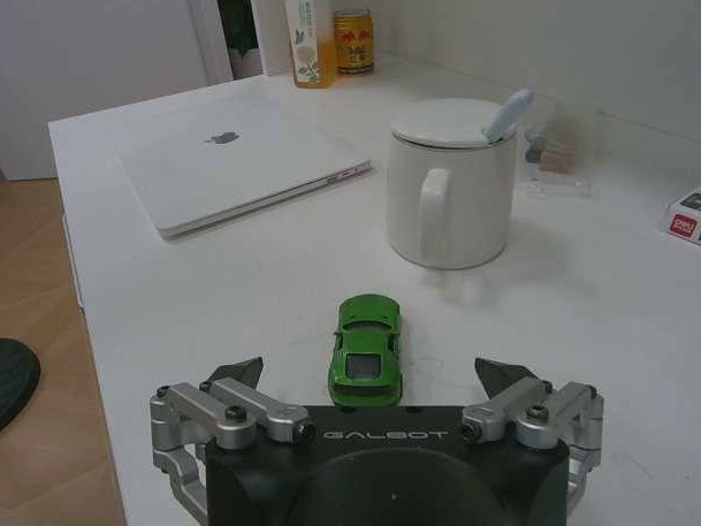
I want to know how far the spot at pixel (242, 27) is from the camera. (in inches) 91.7
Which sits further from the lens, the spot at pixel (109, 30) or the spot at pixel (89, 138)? spot at pixel (109, 30)
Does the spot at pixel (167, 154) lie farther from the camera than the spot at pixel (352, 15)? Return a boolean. False
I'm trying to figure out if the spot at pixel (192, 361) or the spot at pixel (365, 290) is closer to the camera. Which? spot at pixel (192, 361)
